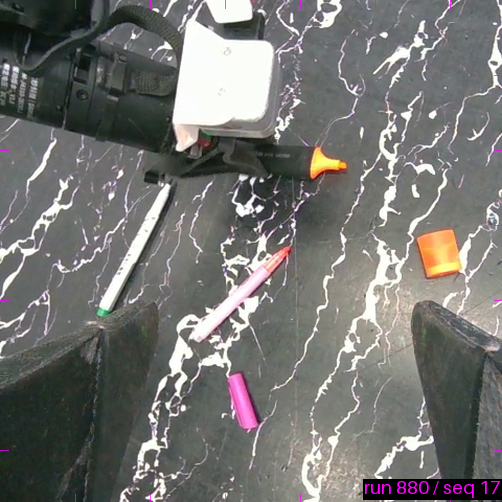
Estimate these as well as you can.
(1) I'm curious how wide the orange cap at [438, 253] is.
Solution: I'd put it at 1.1 in.
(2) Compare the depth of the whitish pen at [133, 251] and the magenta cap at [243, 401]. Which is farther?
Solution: The more distant is the whitish pen.
